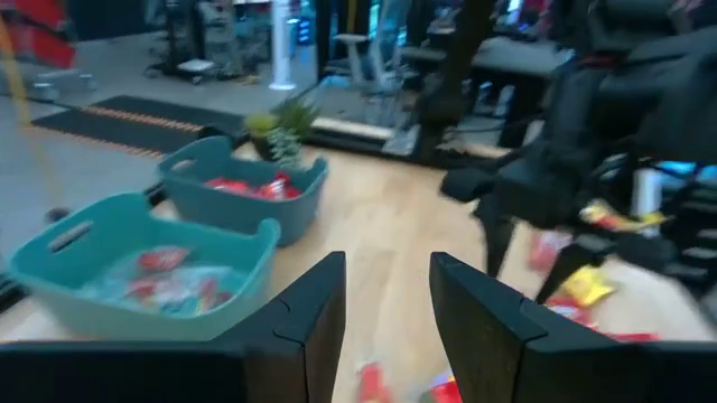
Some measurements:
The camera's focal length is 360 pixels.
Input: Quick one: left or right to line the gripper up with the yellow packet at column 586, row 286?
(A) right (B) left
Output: (A) right
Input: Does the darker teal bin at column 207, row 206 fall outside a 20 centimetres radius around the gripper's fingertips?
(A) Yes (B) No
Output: (A) Yes
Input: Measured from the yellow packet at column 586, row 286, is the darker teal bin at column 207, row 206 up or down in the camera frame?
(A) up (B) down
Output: (A) up
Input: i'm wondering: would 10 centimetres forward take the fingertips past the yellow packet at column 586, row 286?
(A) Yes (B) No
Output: (B) No
